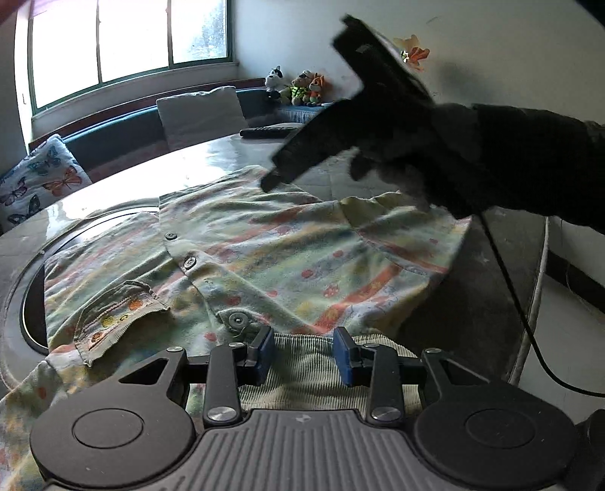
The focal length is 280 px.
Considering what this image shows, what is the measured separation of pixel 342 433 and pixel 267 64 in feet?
9.071

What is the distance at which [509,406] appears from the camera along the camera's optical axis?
0.162 feet

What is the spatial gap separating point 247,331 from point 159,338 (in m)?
0.065

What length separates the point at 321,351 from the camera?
0.160 metres

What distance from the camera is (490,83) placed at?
102.1 centimetres

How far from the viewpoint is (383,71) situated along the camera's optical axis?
0.140 metres

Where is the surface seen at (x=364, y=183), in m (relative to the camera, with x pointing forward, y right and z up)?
(0.381, 0.084, 0.116)

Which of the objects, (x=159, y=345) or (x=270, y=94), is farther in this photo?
(x=270, y=94)

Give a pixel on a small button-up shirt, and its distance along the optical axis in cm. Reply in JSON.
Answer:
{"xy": [264, 249], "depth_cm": 24.4}

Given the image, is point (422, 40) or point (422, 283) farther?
point (422, 40)

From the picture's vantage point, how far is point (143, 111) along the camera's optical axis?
140.9cm

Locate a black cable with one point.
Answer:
[510,283]

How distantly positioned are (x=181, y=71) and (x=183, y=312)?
9.093 feet

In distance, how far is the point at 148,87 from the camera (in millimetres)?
1827

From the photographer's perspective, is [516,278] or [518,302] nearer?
[518,302]

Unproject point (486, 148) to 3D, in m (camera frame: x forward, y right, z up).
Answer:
(0.147, 0.121, 0.078)

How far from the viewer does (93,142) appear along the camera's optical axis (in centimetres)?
123.4

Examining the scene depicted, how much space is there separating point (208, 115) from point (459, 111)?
188.1 cm

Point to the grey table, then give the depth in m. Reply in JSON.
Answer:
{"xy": [211, 158], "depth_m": 0.488}

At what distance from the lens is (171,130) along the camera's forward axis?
4.995 ft
